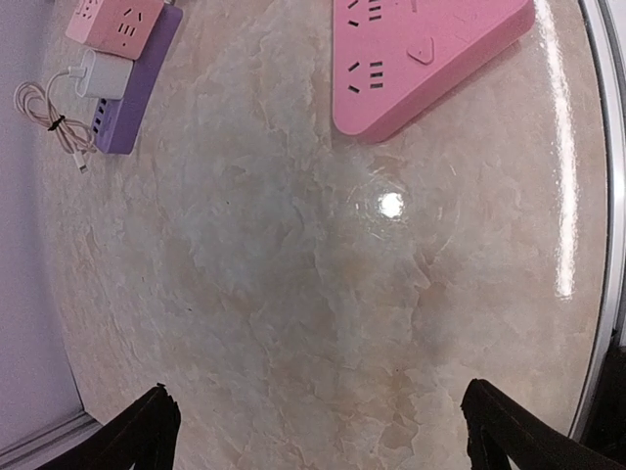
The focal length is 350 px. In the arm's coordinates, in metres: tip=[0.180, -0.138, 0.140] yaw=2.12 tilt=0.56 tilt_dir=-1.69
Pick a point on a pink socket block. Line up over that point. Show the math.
Pink socket block: pixel (403, 51)
Where the gripper would land: (409, 290)
Error right in the image ≈ 0.007 m
Error up in the image ≈ 0.138 m
Image right, in the arm's axes = (cos(yaw), sin(yaw)) = (cos(2.12), sin(2.12)) = (-0.522, 0.853)
Image up, in the arm's axes = (-sin(yaw), cos(yaw)) = (-0.853, -0.522)
Move = error right * image right + error up * image up = 0.007 * (-0.522, 0.853) + 0.138 * (-0.853, -0.522) = (-0.121, -0.066) m
New position = tip + move = (0.180, -0.138) + (-0.121, -0.066) = (0.059, -0.204) m
Length of the move = sqrt((-0.121)^2 + (-0.066)^2) = 0.138 m
Lined up already (within 0.02 m)? 0.138 >= 0.02, so no
